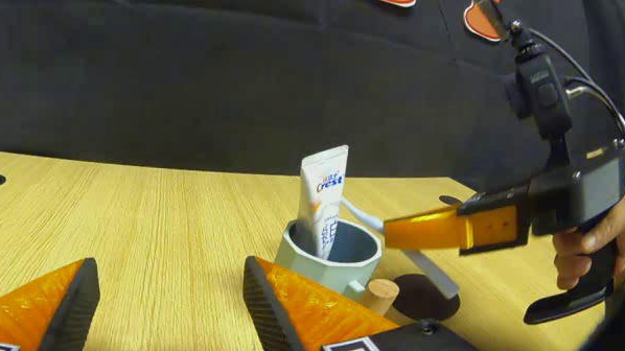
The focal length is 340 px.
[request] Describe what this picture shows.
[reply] A mug holding a Crest tube and a white stick-like item stands on a wooden table, with orange gripper fingers in the foreground and a hand holding another gripper-like device on the right.
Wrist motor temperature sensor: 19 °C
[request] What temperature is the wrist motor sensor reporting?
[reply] 19 °C
[request] In three-dimensional space, how far apart are point x=317, y=317 and the dark coaster at pixel x=422, y=296? Reply in plain English.
[reply] The real-world distance between point x=317, y=317 and the dark coaster at pixel x=422, y=296 is approximately 29.4 cm.
[request] What's the depth to the dark coaster at pixel x=422, y=296? Reply in plain English.
[reply] The range from the camera to the dark coaster at pixel x=422, y=296 is 35.2 cm.
[request] Compute the depth of point x=188, y=224 in camera coordinates. Reply in plain English.
[reply] From where the picture was taken, point x=188, y=224 is about 40.5 cm away.
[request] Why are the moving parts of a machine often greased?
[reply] Grease reduces friction and wear between parts that rub together.
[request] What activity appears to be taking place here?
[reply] Someone seems to be using a hand-held gripper to put items into a mug or take them out.
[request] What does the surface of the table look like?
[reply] It has a light yellowish wood-grain pattern.
[request] How far is point x=280, y=167 from where the picture was taken? Reply in plain English.
[reply] In this image, the depth of point x=280, y=167 is roughly 63.6 cm.
